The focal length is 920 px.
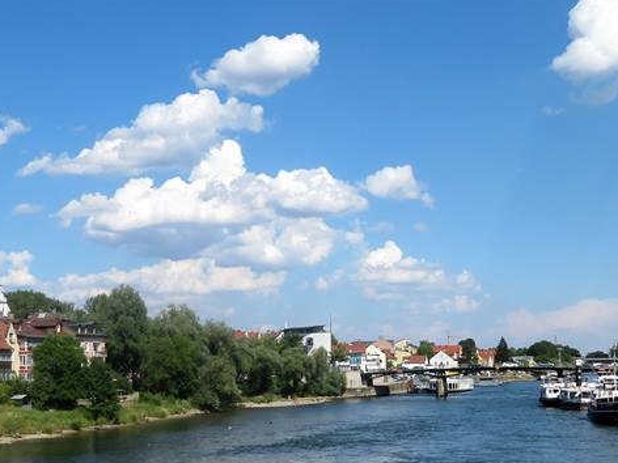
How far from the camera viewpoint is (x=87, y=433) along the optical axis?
228ft

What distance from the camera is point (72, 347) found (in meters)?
77.4

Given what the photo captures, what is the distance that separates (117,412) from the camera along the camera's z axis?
77534mm

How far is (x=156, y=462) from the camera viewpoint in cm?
4816

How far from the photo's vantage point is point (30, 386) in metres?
75.5

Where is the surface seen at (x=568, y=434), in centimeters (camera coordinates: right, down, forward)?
(1837, 1453, 6564)

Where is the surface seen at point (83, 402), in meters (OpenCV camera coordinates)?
(-19.44, 14.69, 76.65)

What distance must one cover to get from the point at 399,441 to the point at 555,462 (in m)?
15.4

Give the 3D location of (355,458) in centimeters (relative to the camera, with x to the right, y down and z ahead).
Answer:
(258, 1266, 5039)

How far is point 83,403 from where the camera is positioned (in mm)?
76761

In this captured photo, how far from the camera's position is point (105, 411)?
76429 millimetres

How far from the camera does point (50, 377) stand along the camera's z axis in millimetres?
75544

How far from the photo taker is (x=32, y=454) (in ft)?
176
